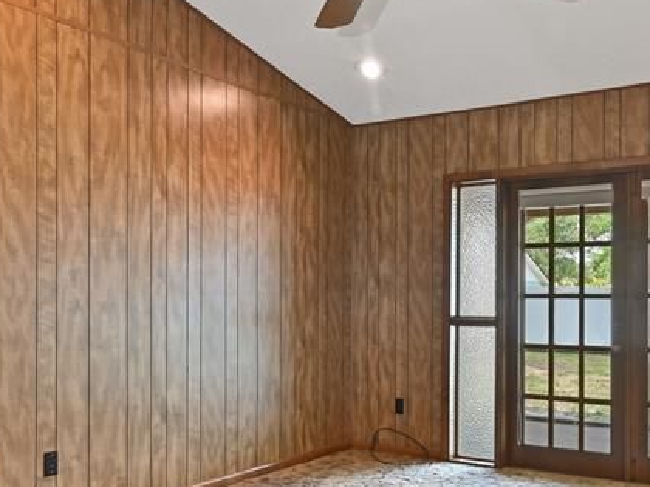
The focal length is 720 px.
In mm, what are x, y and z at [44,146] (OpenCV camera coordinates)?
(-1330, -451, 3727)

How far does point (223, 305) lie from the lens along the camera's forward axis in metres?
4.56

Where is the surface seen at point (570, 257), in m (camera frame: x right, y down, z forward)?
(1.65, 0.10, 4.68)

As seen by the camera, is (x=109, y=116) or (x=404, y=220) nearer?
(x=109, y=116)

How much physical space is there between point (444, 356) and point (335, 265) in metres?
1.08

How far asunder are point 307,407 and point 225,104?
2.13 m

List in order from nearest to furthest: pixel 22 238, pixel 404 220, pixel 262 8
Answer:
pixel 22 238 < pixel 262 8 < pixel 404 220

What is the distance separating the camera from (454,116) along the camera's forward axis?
519 cm

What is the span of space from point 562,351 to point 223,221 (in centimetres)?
236

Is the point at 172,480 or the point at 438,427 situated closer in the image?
the point at 172,480

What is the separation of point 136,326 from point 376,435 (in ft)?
6.96

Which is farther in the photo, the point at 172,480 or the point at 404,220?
the point at 404,220

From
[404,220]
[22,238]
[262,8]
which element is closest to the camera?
[22,238]

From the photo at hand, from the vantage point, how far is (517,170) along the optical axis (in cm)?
485

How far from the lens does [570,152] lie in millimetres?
4640

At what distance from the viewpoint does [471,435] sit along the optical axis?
4.97 meters

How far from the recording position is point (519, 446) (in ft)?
15.7

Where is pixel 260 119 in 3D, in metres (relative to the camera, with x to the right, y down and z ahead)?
(-0.39, -0.79, 4.91)

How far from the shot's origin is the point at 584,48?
4.12 m

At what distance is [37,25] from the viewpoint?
3.76m

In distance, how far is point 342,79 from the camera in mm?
5026

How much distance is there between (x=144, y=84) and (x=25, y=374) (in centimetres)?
167

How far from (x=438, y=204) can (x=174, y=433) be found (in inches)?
94.3
